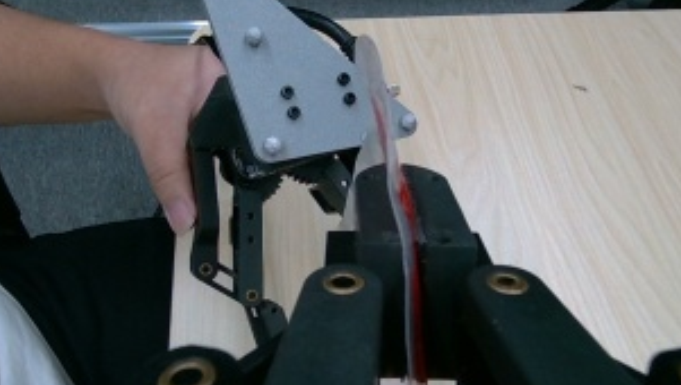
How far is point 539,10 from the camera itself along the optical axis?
140.1 centimetres

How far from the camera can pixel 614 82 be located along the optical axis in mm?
473

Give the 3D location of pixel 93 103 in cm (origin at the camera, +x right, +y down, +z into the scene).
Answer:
(-14.3, -5.2, 28.5)

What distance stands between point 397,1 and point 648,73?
3.345 ft

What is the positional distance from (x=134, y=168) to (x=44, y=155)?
0.700 ft

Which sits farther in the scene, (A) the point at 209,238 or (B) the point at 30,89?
(B) the point at 30,89

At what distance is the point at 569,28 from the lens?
0.508 meters

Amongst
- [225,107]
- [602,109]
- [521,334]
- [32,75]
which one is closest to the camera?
[521,334]

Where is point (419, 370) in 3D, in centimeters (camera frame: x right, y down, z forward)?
(1.3, 2.9, 8.1)

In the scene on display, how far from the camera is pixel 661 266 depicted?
378 millimetres

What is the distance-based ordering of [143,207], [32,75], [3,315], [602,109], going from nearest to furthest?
[32,75], [3,315], [602,109], [143,207]

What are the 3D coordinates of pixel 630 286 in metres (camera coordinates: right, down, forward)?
(0.221, 0.072, 0.369)

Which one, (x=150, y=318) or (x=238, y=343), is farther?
(x=150, y=318)

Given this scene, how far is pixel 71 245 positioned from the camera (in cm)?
45.0

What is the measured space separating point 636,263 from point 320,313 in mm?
392

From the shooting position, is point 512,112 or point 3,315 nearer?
point 3,315

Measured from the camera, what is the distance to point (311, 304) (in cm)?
6.9

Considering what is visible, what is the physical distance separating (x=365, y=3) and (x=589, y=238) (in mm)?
1153

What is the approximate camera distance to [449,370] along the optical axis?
0.266 feet

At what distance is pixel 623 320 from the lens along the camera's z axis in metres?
0.356

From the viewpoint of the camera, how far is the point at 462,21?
50.7 centimetres

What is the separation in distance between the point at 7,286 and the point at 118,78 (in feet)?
0.813

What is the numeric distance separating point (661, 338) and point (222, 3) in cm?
37.2
